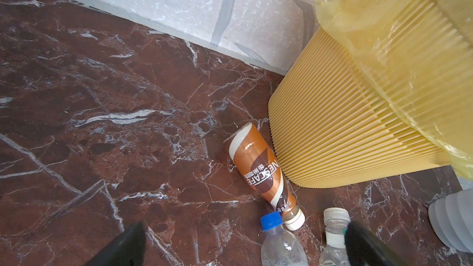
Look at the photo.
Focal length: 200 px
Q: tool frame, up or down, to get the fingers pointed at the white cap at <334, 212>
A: down
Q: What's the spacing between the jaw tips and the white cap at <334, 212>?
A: 0.302 m
